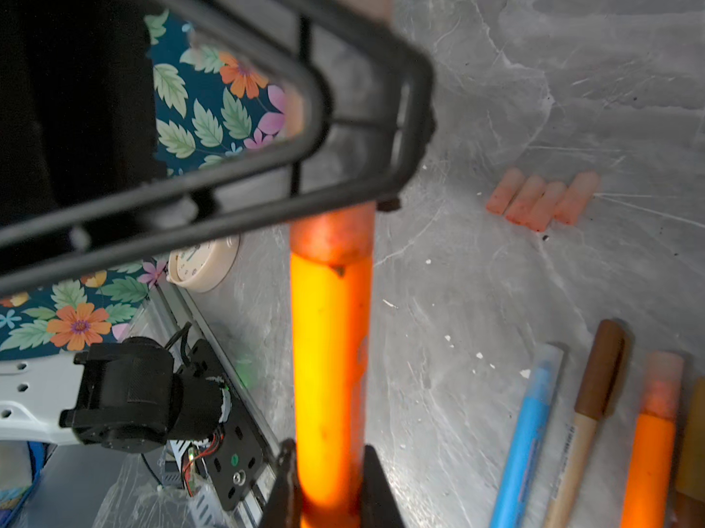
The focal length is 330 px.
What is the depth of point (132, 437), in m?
0.276
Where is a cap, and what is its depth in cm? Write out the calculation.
Pixel: (611, 343)
Edge pixels: (587, 416), (617, 323)
Span in the image = √((617 − 587)² + (416 − 323)²) = 98 px
Physical span ≈ 5.6 cm
Distance = focal length × physical span ÷ span in the image = 330 × 5.6 ÷ 98 = 18.9 cm
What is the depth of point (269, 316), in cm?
38.7
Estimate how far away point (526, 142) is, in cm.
28.1
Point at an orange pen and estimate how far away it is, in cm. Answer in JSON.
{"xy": [653, 446], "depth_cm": 17.4}
